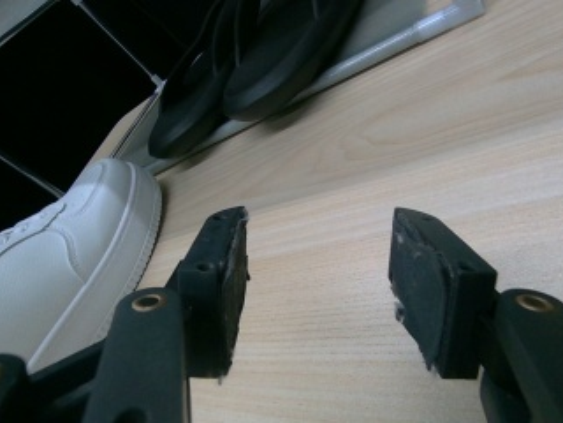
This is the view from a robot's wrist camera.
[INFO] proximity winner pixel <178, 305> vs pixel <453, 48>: pixel <178, 305>
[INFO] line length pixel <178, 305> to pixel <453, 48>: 199 millimeters
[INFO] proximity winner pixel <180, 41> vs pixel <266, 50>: pixel <266, 50>
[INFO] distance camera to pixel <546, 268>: 110 millimeters
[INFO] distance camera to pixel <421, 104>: 189 millimeters
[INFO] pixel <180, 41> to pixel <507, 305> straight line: 1813 millimeters
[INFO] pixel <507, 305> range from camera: 65 millimeters
